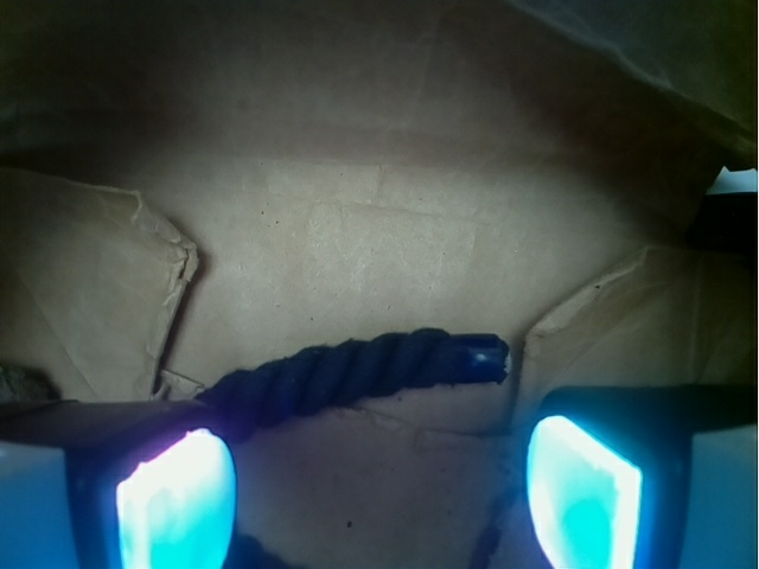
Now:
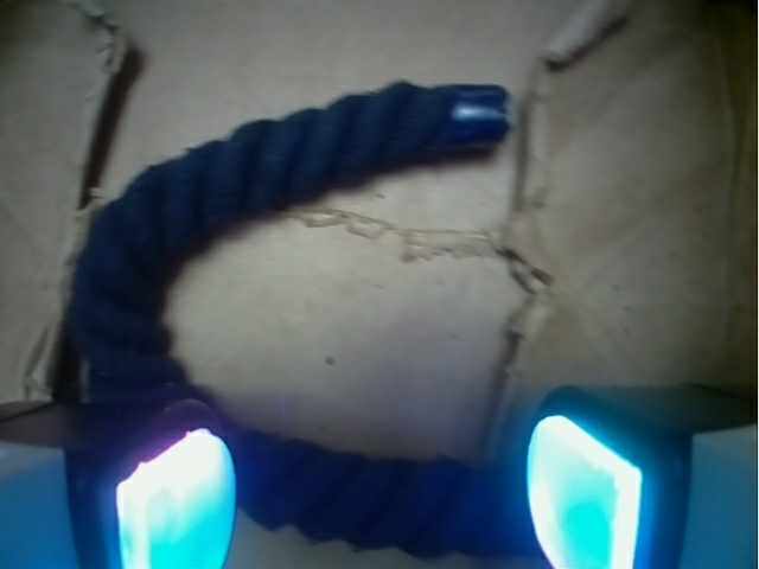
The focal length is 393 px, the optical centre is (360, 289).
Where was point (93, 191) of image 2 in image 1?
[162, 373]
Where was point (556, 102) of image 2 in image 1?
[546, 350]
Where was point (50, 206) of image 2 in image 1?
[123, 381]
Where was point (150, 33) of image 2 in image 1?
[216, 239]
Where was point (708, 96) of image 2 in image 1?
[674, 338]
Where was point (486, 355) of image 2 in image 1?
[473, 528]
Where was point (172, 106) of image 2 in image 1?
[234, 307]
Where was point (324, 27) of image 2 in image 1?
[365, 254]
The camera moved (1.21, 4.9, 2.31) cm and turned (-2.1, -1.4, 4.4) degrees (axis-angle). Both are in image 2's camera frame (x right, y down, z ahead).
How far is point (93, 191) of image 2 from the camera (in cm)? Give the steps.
Match in image 1: (162, 373)
Lens distortion: too large to triangulate
Estimated depth ~ 9.2 cm
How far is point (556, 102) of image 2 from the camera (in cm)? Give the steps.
Match in image 1: (546, 350)
Lens distortion: too large to triangulate
Estimated depth ~ 8.1 cm
